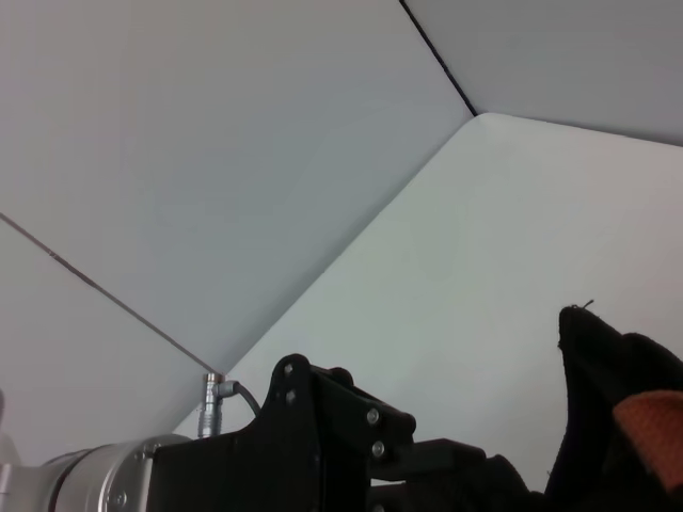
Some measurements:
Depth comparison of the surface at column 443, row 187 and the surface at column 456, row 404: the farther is the surface at column 443, row 187.
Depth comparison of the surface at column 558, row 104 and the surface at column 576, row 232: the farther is the surface at column 558, row 104.
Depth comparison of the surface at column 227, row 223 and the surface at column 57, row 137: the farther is the surface at column 227, row 223.
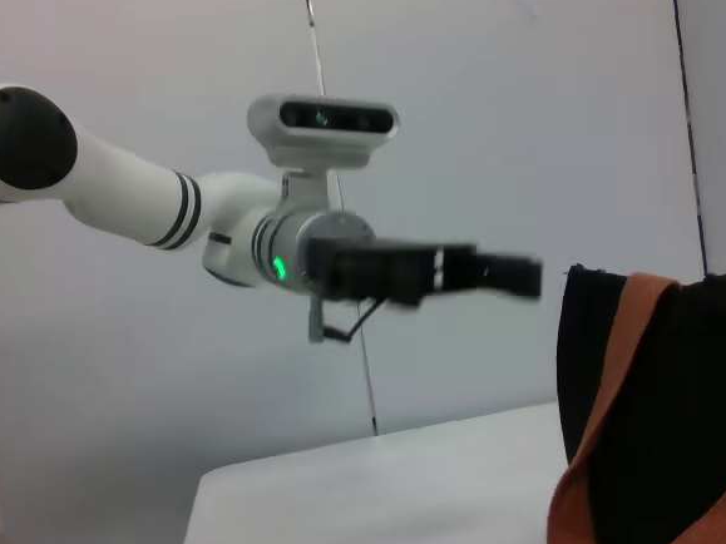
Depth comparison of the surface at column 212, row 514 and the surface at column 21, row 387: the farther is the surface at column 21, row 387.
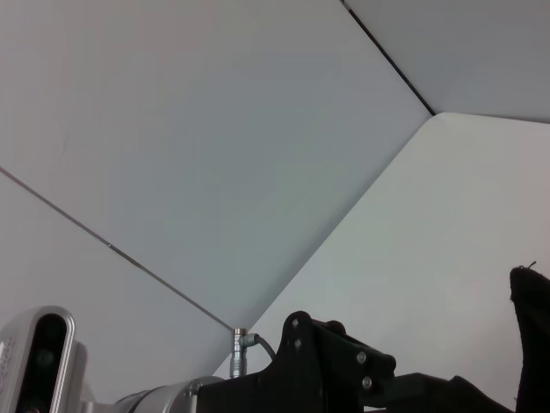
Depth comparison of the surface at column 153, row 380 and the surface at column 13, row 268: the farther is the surface at column 153, row 380.
